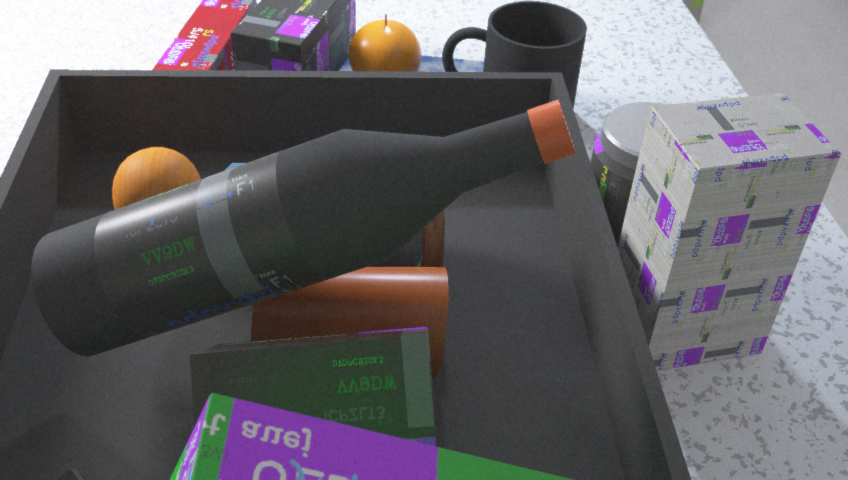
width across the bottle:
0.07 m
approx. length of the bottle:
0.30 m
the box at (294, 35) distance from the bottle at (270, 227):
0.34 m
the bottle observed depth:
0.50 m
